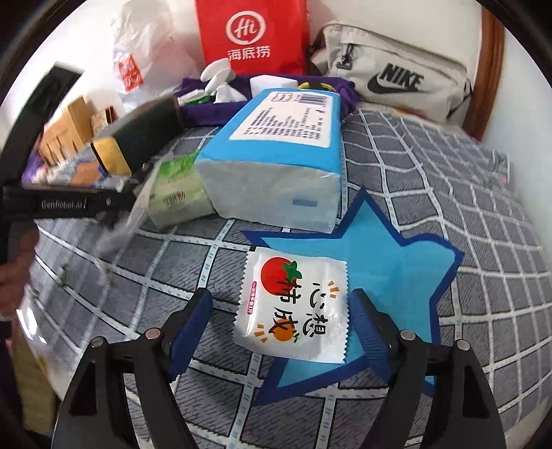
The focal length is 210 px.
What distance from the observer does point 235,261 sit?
133 mm

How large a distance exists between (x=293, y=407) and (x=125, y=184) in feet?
0.823

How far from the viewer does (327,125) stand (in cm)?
13.4

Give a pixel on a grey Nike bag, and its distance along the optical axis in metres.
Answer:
[397,76], 0.277 metres

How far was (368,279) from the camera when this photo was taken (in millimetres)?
121

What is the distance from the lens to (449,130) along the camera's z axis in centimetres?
30.0

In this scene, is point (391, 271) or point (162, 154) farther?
point (162, 154)

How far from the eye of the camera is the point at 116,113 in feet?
1.892

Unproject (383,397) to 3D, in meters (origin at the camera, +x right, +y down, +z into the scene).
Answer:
(0.054, 0.085, 0.077)

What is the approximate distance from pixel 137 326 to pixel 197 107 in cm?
27.9

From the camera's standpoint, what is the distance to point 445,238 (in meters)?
0.127

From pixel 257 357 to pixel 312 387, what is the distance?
33mm

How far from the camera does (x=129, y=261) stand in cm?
13.6

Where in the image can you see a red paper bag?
(255, 35)

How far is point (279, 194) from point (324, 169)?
0.033 metres

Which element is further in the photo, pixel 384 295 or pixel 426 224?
pixel 426 224

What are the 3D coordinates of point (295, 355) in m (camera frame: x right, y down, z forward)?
(0.008, 0.063, 0.099)

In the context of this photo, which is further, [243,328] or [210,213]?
[210,213]

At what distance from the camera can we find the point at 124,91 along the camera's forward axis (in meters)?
0.336
